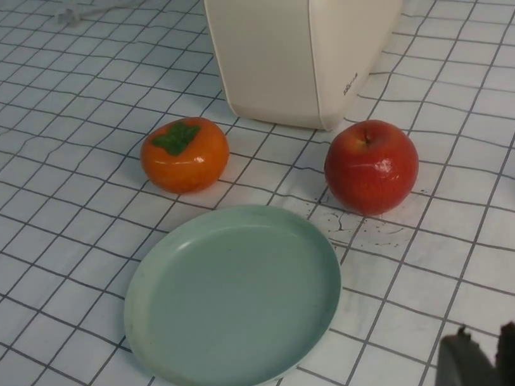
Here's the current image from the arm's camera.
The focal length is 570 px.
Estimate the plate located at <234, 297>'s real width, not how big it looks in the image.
Approximately 186mm
